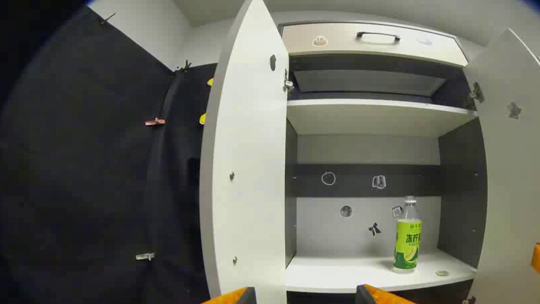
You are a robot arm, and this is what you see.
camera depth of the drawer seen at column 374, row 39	17.4 inches
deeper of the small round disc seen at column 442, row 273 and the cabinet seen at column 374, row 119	the cabinet
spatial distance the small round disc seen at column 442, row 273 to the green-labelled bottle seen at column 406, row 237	6.1 inches
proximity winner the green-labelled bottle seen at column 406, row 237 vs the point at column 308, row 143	the green-labelled bottle seen at column 406, row 237
